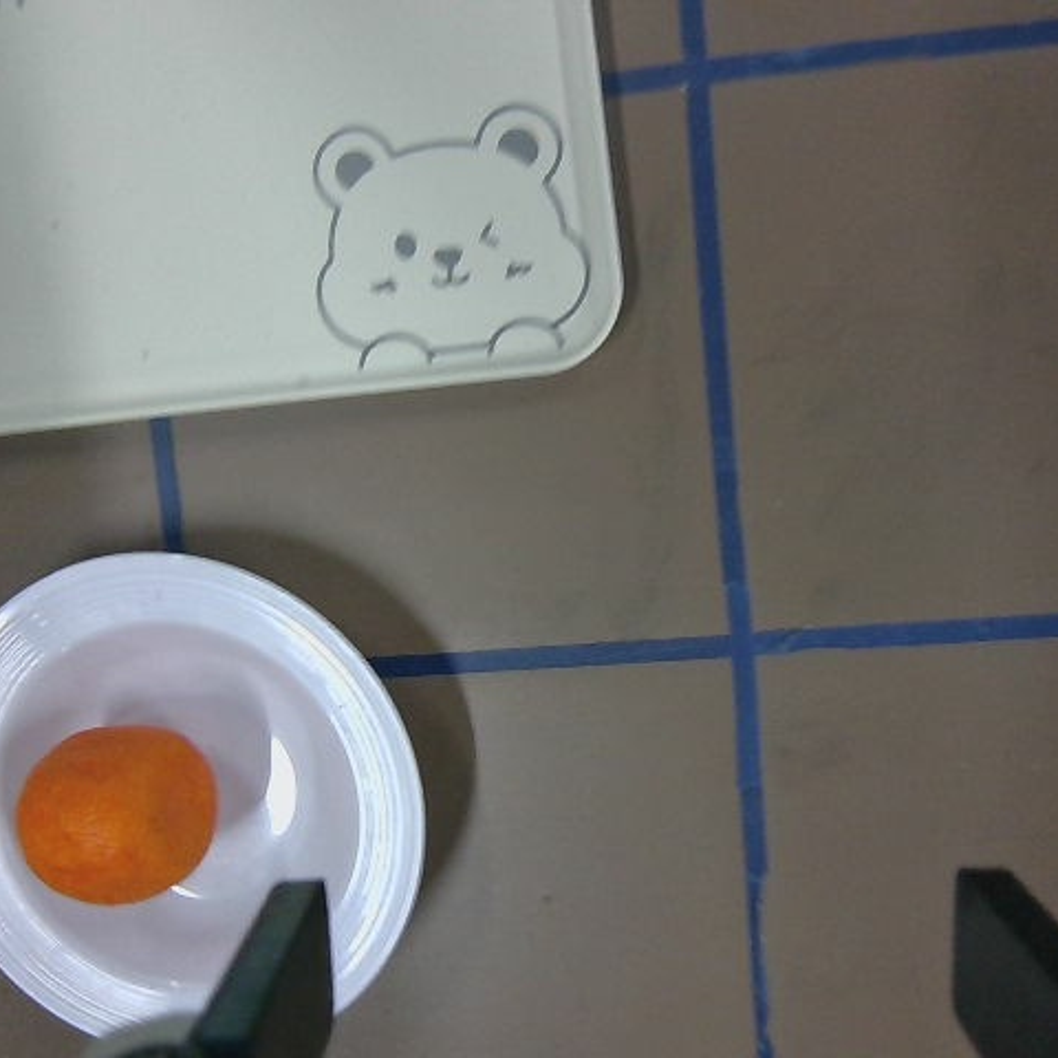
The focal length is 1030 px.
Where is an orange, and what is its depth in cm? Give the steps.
Pixel: (117, 810)
Opposite edges: (117, 728), (117, 902)
Span in the image = 902 − 728 = 174 px
Physical span ≈ 6.9 cm
Distance from the camera = focal length × physical span ÷ span in the image = 1030 × 6.9 ÷ 174 = 40.8 cm
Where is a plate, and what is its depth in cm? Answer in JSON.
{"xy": [186, 644], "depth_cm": 44.5}
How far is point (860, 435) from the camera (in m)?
0.424
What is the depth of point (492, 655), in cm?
45.2
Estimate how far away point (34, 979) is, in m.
0.456
